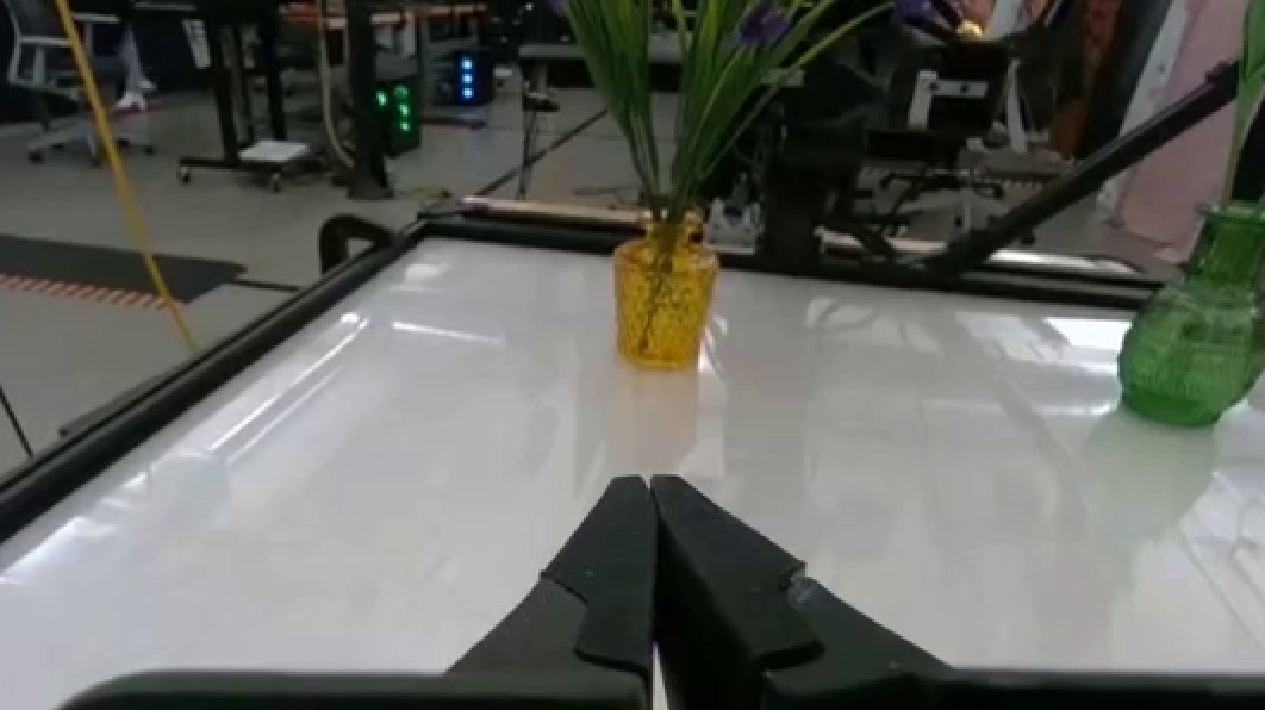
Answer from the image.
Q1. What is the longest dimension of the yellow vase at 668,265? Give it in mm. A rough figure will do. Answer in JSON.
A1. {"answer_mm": 101}

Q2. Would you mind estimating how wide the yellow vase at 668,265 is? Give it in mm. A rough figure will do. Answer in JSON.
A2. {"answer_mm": 66}

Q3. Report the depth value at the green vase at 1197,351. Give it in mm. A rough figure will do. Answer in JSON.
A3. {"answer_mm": 469}

